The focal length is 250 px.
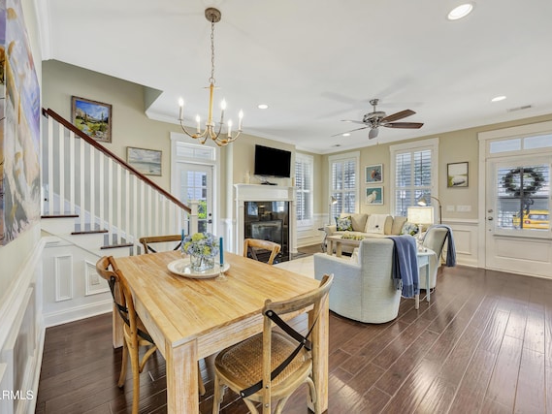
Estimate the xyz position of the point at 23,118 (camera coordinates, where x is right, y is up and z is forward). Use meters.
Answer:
(-1.26, 0.44, 1.17)

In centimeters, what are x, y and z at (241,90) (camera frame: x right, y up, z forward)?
(-47, 154, 324)

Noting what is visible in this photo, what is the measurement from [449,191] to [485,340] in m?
3.60

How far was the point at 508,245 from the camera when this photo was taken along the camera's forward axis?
4.46 meters

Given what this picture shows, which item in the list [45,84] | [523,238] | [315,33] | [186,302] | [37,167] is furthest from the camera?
[523,238]

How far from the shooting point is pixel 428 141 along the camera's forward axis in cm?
537

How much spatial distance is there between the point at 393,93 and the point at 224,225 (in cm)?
357

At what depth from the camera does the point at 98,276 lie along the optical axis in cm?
264

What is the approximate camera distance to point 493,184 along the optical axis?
4.59m

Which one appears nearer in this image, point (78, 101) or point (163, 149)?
point (78, 101)

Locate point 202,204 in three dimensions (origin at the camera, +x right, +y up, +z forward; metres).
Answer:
(-1.43, 0.06, 4.64)

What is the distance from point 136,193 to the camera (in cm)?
295

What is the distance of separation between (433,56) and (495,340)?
2754 mm

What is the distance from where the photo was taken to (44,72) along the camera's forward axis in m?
3.15

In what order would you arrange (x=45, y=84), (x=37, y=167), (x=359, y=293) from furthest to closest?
(x=45, y=84)
(x=359, y=293)
(x=37, y=167)

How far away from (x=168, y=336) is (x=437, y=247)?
3849 millimetres

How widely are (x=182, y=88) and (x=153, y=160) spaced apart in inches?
54.9

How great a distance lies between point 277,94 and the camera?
3.39 metres

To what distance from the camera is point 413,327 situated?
2526 millimetres

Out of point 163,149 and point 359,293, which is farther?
point 163,149

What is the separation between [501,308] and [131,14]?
4.73 meters

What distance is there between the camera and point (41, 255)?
6.83ft

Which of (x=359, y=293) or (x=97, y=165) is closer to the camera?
(x=359, y=293)
